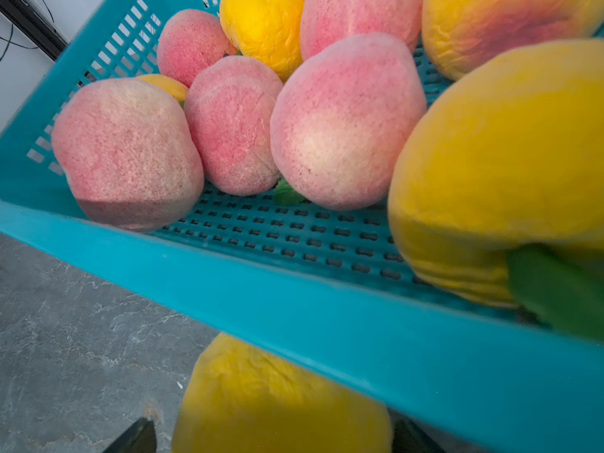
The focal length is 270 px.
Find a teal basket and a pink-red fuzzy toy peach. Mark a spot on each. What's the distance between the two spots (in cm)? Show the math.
Teal basket: pixel (398, 335), depth ≈ 3.7 cm
Pink-red fuzzy toy peach: pixel (126, 154), depth ≈ 13.0 cm
Gap across the image ≈ 10.1 cm
Depth gap = 13.0 - 3.7 = 9.3 cm
Straight-line distance = √(gap across the image² + depth gap²) = √(10.1² + 9.3²) = 13.7 cm
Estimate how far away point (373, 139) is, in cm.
10.9
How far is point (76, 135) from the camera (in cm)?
12.7
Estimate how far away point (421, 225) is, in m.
0.091
